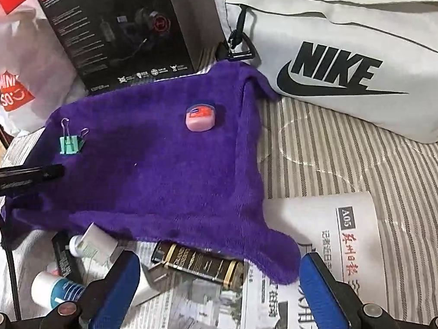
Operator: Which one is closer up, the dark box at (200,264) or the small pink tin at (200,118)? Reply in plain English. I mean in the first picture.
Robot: Looks like the dark box.
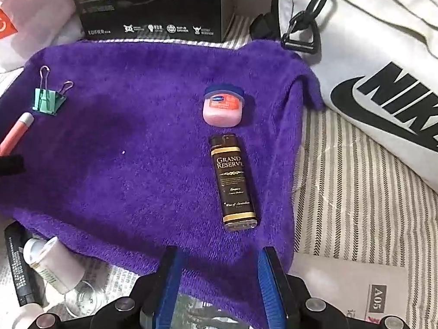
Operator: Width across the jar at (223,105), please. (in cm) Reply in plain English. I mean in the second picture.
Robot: Somewhere near 3.4 centimetres.
